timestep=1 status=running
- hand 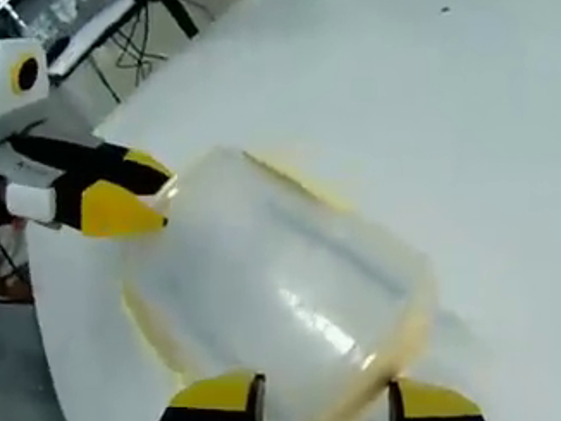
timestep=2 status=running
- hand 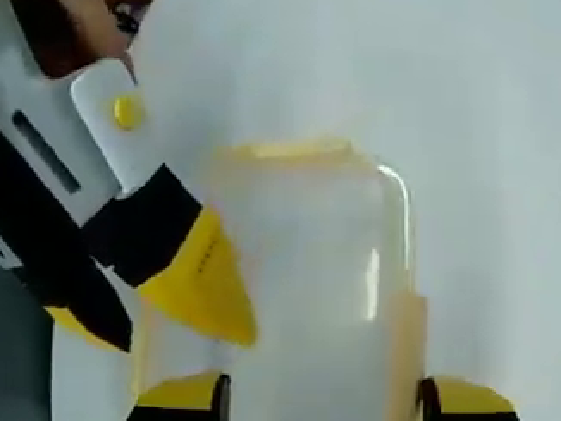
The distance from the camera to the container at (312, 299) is 20 cm.
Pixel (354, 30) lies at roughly 26 cm from the camera.
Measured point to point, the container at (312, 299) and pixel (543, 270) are 13 cm apart.
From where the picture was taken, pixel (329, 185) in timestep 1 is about 27 cm away.
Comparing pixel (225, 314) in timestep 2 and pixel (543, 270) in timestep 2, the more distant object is pixel (543, 270) in timestep 2.
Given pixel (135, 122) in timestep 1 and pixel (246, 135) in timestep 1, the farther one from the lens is pixel (135, 122) in timestep 1.
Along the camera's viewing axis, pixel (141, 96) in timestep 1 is 60 cm out.
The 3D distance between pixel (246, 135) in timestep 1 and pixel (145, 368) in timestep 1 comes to 24 cm.
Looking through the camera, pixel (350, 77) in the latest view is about 24 cm away.
